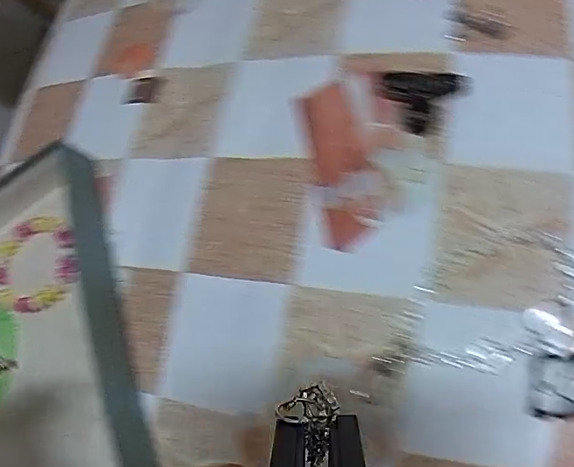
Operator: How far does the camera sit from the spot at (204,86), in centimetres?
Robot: It's roughly 31.8 cm from the lens.
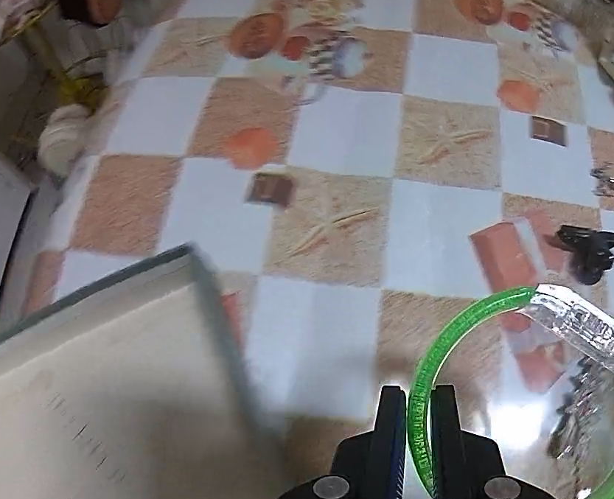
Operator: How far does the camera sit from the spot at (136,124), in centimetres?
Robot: It's roughly 28.3 cm from the lens.
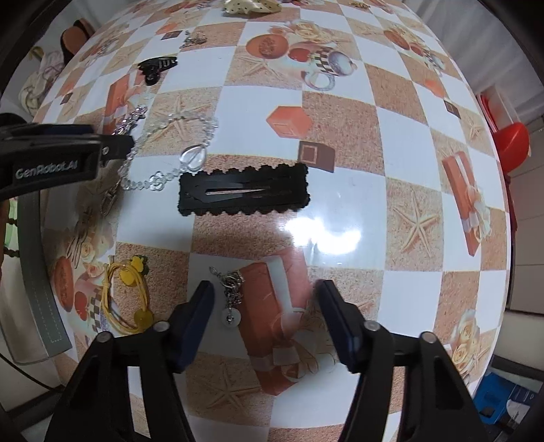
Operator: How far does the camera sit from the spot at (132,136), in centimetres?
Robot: It's roughly 13.0 cm from the lens.
